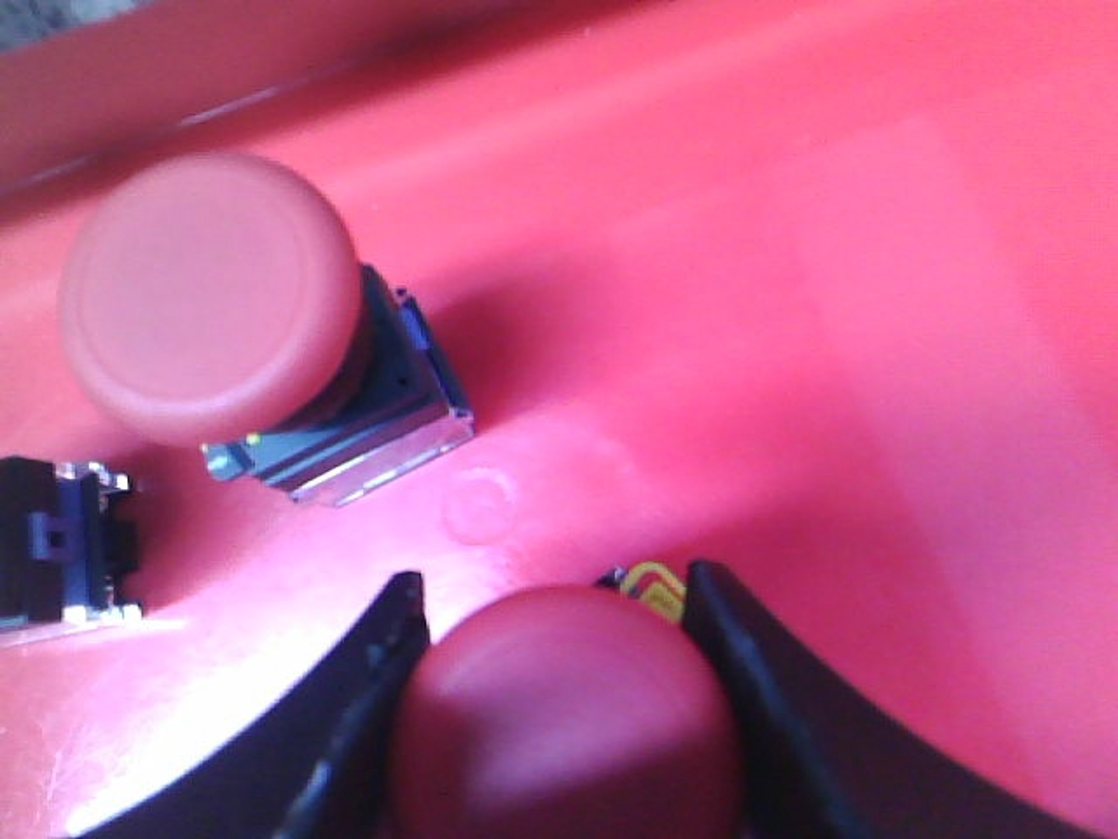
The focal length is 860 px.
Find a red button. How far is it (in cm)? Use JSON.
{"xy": [212, 289], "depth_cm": 10.7}
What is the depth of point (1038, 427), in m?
0.17
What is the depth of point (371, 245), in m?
0.19
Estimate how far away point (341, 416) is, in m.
0.14
